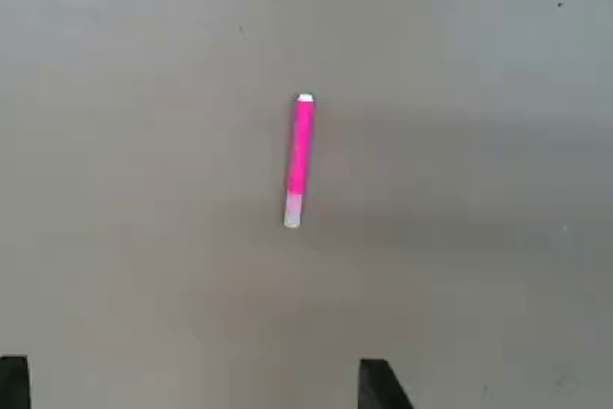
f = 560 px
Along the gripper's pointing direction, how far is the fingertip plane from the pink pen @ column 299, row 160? 40.1 centimeters
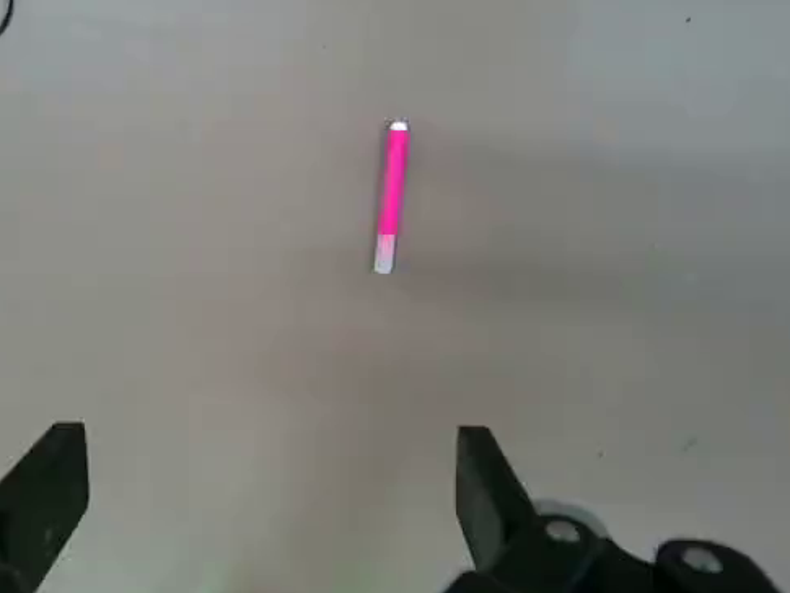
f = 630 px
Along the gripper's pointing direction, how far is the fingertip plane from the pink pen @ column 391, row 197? 39.7 centimeters
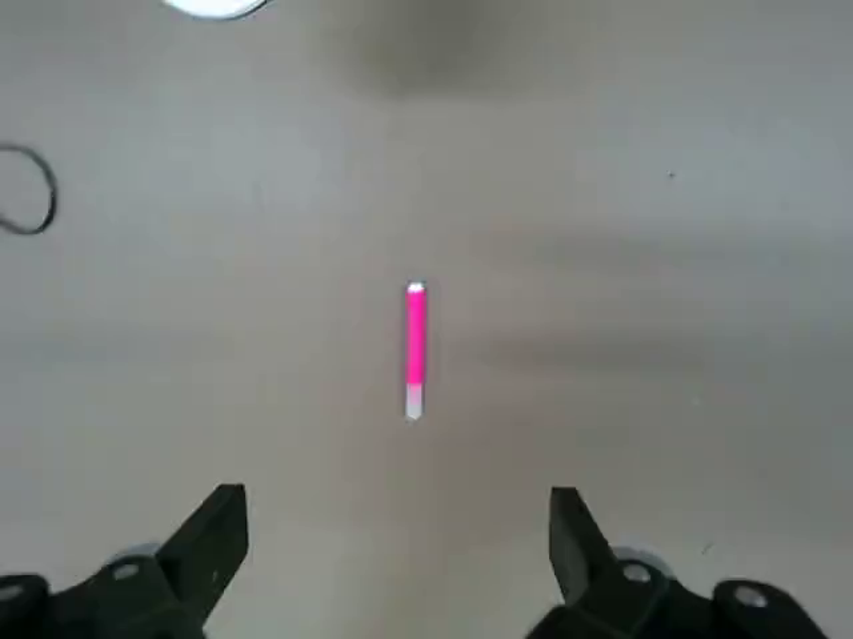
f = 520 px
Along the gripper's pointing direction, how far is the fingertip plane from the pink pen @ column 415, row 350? 33.6 centimeters
